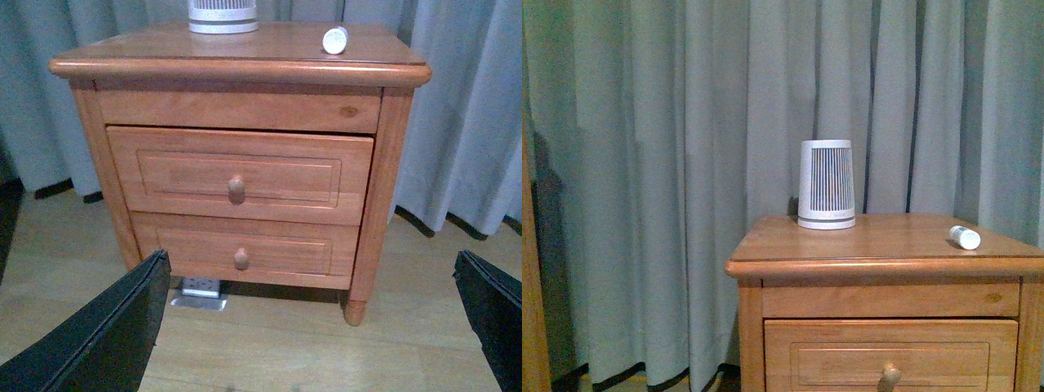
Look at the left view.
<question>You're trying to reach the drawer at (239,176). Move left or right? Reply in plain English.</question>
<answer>The drawer at (239,176)? left.</answer>
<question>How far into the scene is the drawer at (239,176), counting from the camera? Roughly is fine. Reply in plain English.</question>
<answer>I'd estimate 51 centimetres.</answer>
